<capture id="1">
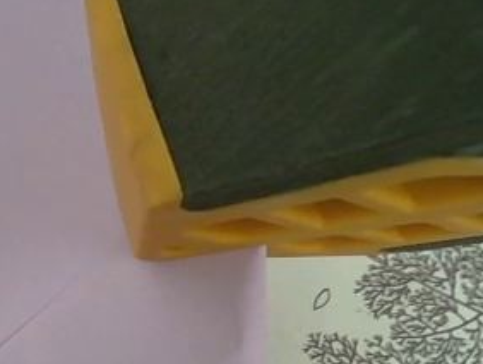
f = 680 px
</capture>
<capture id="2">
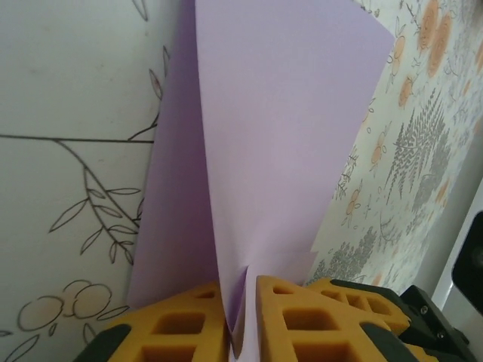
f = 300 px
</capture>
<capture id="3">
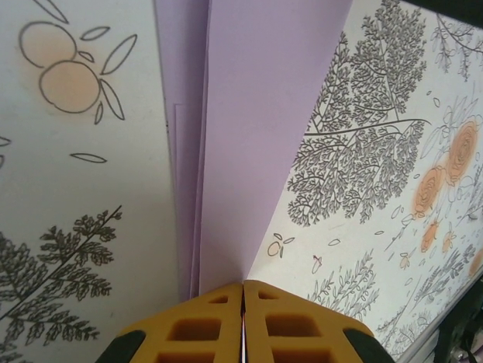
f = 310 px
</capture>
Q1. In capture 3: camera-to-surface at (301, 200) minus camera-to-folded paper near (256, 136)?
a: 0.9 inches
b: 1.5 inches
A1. a

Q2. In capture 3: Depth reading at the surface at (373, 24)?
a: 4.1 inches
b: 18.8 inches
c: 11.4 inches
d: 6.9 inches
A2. a

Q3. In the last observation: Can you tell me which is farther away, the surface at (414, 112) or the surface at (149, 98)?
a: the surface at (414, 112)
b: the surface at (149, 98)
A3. a

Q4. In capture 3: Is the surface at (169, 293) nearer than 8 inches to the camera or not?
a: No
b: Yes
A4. b

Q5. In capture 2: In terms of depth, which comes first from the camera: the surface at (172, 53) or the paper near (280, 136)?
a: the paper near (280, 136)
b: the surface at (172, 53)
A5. b

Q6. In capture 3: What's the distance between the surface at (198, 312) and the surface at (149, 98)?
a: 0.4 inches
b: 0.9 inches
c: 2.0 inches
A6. c

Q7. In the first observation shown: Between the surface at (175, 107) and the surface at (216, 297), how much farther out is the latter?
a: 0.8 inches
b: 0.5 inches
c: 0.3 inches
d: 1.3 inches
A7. d

